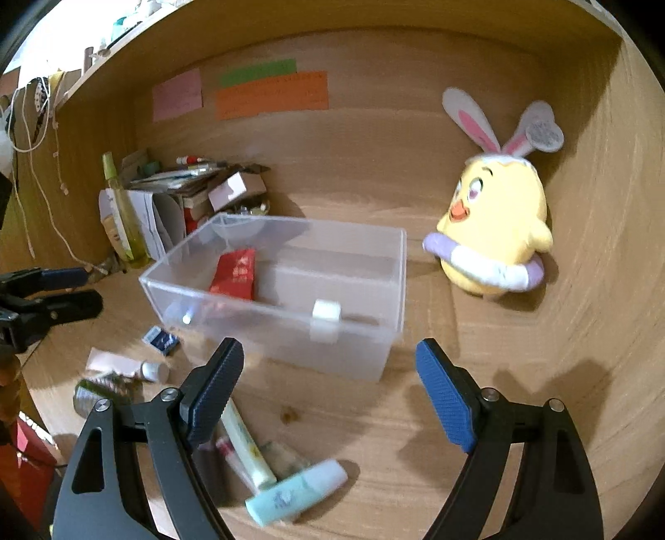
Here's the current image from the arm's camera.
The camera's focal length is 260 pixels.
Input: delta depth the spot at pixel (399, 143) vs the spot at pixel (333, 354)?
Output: 13.3 centimetres, approximately.
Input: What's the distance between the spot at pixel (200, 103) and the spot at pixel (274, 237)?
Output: Around 31.7 centimetres.
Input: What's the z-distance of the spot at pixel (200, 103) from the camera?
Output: The camera is 35.5 centimetres from the spot at pixel (200, 103).
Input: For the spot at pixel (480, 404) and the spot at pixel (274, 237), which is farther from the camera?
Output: The more distant is the spot at pixel (274, 237).
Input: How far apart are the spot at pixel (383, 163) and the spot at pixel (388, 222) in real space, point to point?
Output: 10.1 centimetres
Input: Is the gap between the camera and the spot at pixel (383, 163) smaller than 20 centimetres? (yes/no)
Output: no
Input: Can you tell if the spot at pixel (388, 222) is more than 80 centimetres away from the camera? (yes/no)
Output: no
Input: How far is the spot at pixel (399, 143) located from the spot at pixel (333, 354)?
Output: 31.0 centimetres
